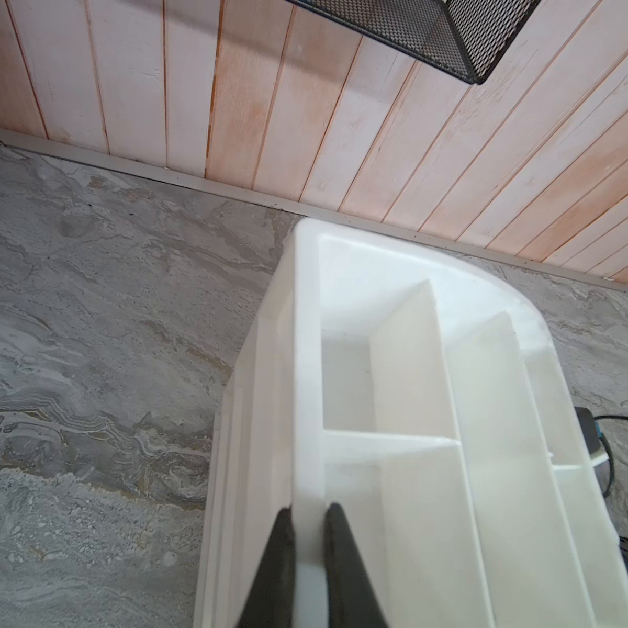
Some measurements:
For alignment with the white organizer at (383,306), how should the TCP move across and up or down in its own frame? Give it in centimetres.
Move the gripper 3.7 centimeters to the right and 1.3 centimeters up.

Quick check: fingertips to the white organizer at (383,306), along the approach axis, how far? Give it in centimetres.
That'd be 10.0 centimeters.

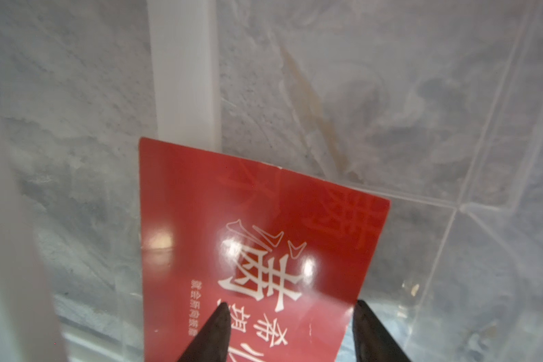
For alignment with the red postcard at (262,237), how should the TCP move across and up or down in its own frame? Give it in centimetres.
Move the gripper 1.3 centimeters to the left and 3.1 centimeters up.

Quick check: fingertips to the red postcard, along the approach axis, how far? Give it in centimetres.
That'd be 0.9 centimeters.

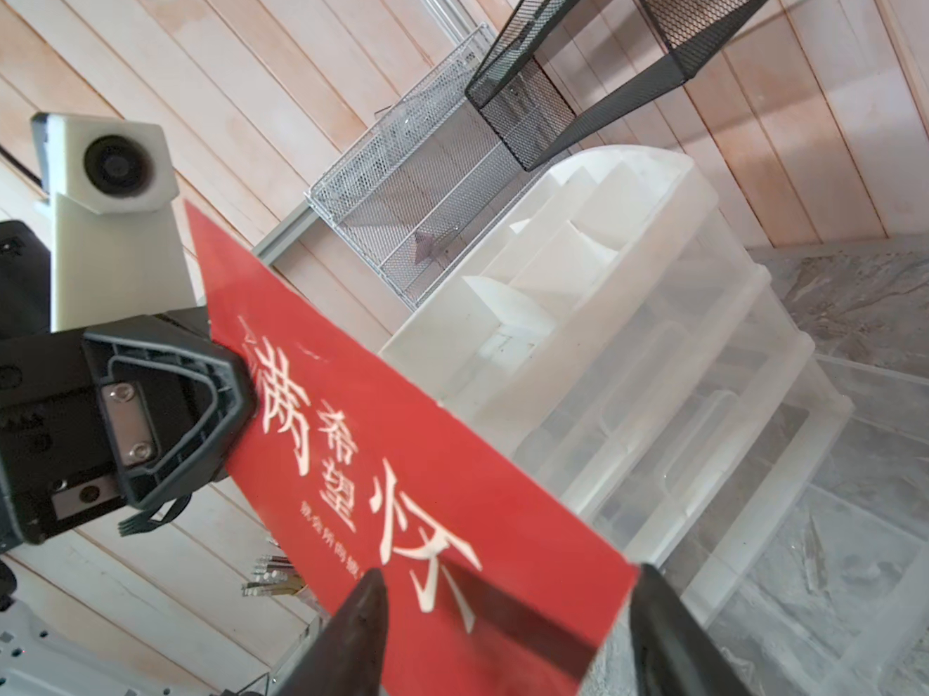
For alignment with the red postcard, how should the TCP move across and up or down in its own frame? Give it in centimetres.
Move the gripper 3.3 centimeters to the left and 0.8 centimeters up.

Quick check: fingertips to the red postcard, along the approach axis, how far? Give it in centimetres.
That'd be 2.0 centimeters.

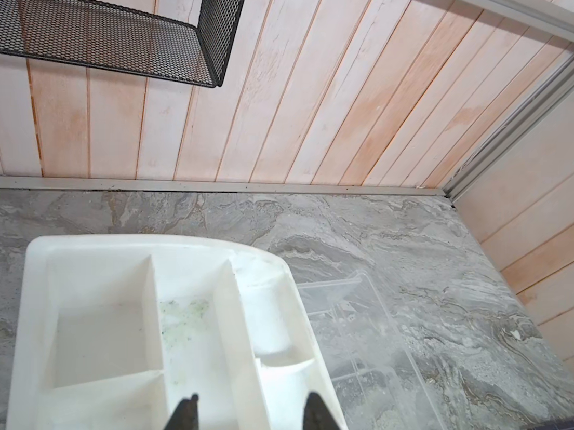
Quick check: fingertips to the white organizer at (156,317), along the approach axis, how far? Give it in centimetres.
That'd be 7.9 centimeters.

